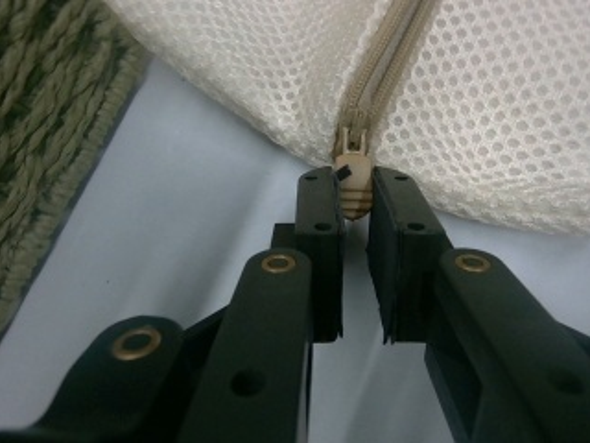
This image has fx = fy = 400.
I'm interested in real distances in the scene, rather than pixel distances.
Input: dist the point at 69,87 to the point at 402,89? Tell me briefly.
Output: I'd say 9.1 cm.
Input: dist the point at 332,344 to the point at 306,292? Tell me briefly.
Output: I'd say 4.7 cm.
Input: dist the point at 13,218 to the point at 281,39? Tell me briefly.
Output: I'd say 8.9 cm.
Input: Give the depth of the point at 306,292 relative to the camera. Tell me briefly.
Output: Somewhere near 6.6 cm.
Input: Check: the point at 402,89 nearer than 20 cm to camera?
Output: yes
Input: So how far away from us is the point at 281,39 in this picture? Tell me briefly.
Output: The point at 281,39 sits about 12.0 cm away.
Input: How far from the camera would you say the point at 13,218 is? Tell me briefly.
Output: Maybe 11.3 cm.
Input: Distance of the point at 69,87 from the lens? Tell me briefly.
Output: The camera is 11.5 cm from the point at 69,87.
